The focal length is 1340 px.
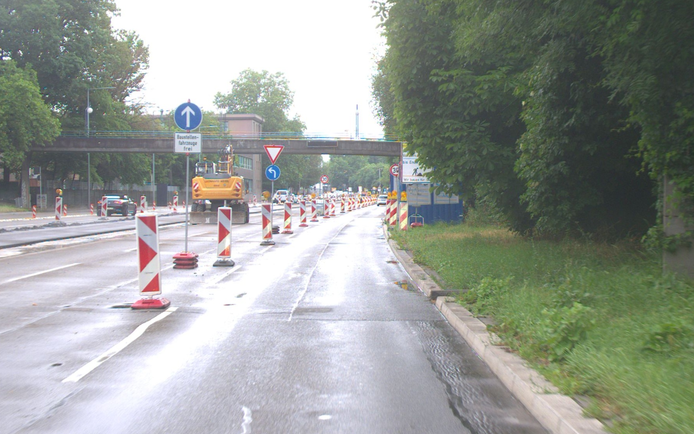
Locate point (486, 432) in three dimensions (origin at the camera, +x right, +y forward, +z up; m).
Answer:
(0.90, 8.61, -1.38)

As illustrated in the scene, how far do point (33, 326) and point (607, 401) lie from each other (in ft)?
26.1

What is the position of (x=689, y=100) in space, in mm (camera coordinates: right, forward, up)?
(4125, 16061, 1392)

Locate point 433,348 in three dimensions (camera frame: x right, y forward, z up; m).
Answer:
(0.86, 13.26, -1.30)

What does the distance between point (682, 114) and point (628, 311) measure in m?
4.03

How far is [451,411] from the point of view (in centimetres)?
948

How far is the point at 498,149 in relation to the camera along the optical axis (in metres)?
27.4

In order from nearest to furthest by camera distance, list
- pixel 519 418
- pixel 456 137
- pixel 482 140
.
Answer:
pixel 519 418 < pixel 482 140 < pixel 456 137

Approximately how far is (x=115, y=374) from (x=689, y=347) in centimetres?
467

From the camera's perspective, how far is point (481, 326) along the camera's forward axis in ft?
46.4

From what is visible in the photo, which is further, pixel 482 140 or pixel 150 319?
pixel 482 140

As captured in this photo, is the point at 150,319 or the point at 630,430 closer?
the point at 630,430

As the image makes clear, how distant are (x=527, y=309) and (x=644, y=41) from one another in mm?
3680

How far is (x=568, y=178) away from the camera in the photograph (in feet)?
72.9

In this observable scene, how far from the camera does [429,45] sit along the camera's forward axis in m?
28.0

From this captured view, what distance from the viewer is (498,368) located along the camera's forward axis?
11.7 metres

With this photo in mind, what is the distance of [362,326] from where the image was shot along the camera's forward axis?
611 inches

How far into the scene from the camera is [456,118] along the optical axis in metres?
28.4

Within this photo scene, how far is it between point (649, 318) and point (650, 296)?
67.4 inches

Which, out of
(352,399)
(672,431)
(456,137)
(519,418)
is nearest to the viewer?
(672,431)

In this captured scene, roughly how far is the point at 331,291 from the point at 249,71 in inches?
343

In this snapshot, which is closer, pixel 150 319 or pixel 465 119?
pixel 150 319

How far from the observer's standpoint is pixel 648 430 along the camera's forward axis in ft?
25.4
